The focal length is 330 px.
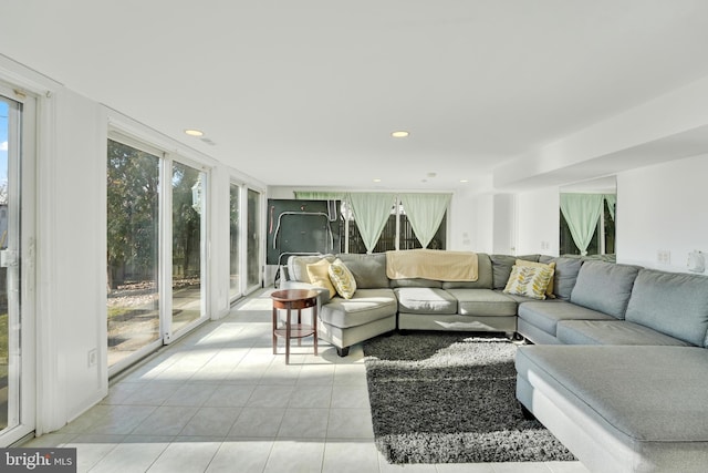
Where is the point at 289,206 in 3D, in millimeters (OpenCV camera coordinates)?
(-1207, -557, 6074)

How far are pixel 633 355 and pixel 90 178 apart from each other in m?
3.54

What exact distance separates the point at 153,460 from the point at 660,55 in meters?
3.24

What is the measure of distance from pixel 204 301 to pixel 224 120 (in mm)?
2429

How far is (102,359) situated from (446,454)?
233 centimetres

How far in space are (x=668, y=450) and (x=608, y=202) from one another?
2.98m

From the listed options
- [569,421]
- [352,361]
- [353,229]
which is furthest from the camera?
[353,229]

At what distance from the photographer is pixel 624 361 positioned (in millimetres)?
1779

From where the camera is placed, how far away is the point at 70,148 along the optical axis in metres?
2.01

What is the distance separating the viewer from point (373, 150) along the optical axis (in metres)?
3.60

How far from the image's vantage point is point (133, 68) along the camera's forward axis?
173cm

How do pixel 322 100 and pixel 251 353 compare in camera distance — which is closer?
pixel 322 100

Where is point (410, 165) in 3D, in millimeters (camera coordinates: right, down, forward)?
(771, -958, 4410)

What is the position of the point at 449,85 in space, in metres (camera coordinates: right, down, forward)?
(0.57, -0.90, 1.95)

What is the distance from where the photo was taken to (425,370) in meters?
2.71

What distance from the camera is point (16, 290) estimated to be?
1.80 m

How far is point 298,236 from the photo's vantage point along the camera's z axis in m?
6.08

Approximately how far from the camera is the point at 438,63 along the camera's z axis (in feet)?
5.54

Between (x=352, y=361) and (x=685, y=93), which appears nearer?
(x=685, y=93)

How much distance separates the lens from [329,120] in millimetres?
2621

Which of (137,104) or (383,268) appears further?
(383,268)

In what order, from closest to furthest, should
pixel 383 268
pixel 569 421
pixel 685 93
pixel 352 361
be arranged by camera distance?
pixel 569 421 < pixel 685 93 < pixel 352 361 < pixel 383 268

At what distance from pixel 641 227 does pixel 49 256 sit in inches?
180
